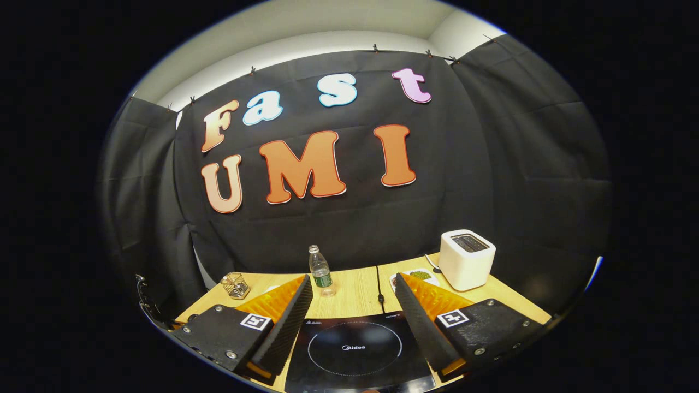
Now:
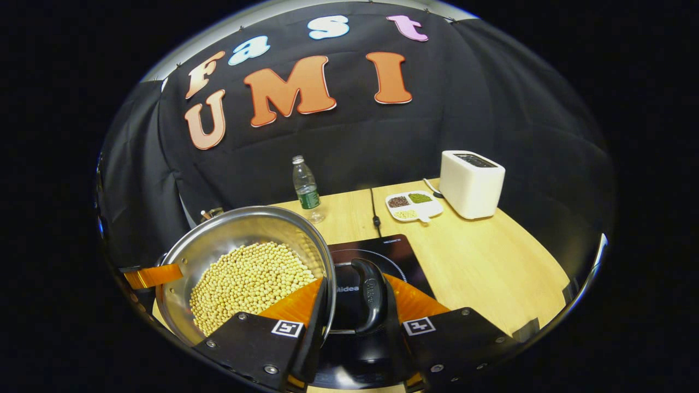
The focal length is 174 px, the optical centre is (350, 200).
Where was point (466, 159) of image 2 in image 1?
[462, 242]
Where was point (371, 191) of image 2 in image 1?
[377, 268]
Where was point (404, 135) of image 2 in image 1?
[408, 214]
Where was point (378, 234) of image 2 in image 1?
[382, 309]
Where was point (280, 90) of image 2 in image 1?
[294, 169]
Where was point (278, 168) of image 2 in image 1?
[292, 244]
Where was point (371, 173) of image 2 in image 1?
[378, 250]
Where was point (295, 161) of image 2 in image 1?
[311, 251]
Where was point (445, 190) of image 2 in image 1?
[443, 267]
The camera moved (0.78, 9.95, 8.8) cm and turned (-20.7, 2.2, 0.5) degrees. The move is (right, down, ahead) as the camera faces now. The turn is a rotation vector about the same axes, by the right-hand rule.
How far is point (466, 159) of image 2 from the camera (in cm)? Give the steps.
In image 1: (462, 242)
Lens distortion: too large to triangulate
Depth by eye: about 37.7 cm
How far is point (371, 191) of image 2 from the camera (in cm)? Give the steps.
In image 1: (377, 268)
Lens distortion: too large to triangulate
Depth by eye: about 65.3 cm
